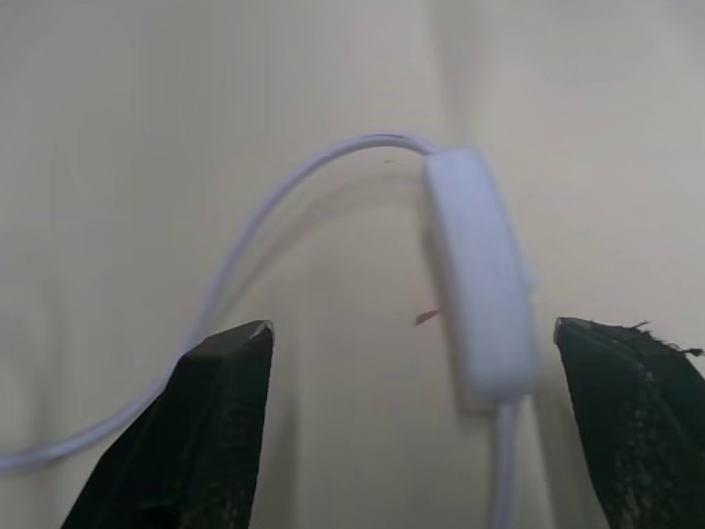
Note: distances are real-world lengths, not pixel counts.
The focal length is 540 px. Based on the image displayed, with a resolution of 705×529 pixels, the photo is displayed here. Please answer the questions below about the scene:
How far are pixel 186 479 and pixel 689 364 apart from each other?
6.8cm

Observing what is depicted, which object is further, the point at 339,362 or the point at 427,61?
the point at 427,61

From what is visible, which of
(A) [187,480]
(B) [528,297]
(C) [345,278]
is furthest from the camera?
(C) [345,278]

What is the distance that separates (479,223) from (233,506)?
0.074m

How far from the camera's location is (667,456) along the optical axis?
64 millimetres

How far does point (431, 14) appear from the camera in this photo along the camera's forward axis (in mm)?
205

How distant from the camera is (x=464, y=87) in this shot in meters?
0.177

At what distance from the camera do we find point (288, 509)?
4.69 inches

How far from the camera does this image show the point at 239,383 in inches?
3.18

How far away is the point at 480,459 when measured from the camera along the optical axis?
0.113 metres

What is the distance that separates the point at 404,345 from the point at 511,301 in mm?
34

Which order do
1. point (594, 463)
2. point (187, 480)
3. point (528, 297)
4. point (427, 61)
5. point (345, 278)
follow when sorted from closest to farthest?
point (187, 480)
point (594, 463)
point (528, 297)
point (345, 278)
point (427, 61)

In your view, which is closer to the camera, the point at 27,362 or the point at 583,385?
the point at 583,385

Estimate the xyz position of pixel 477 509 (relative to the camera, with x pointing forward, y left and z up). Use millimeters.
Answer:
(107, -26, -51)

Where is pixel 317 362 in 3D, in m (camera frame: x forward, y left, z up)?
(0.138, 0.009, -0.026)

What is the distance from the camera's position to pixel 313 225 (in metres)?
0.163

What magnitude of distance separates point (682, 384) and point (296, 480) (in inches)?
3.38

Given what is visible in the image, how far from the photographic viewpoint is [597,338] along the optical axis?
85 millimetres

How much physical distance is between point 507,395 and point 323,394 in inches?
1.81

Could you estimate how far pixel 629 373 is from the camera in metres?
0.073

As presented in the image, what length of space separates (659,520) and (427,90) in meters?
0.148

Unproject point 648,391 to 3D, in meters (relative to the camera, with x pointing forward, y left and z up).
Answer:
(0.069, -0.039, -0.017)

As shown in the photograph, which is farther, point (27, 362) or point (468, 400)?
point (27, 362)
